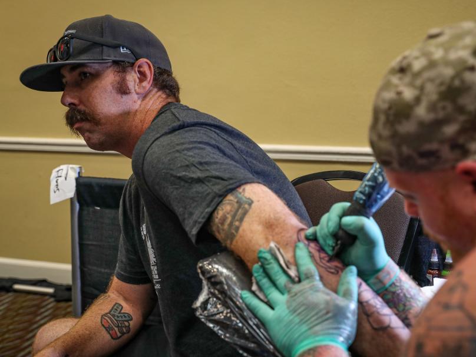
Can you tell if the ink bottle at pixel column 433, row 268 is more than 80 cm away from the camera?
Yes
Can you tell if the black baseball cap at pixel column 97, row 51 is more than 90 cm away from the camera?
Yes
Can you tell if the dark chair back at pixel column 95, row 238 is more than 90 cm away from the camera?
Yes
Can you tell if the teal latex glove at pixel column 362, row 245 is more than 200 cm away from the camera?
No
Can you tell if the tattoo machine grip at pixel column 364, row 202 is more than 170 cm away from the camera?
No
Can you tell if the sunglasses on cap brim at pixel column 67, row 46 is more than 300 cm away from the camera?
No
